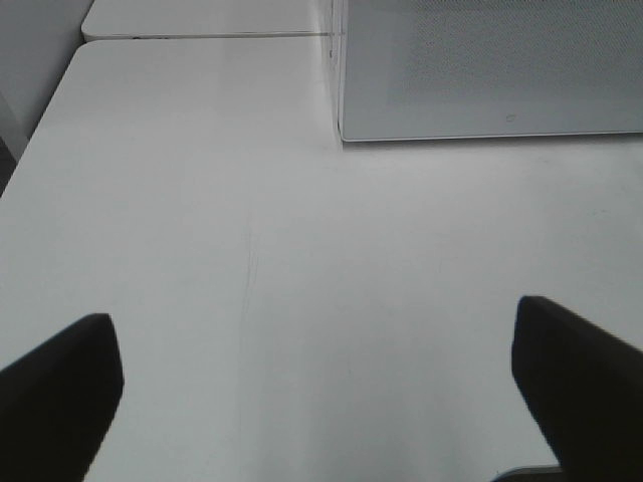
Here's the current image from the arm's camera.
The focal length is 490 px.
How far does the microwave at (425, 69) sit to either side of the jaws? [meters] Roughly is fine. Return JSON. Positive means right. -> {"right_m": 0.11}
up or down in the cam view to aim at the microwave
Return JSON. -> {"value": "up"}
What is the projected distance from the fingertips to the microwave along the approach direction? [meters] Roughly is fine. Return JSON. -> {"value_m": 0.40}
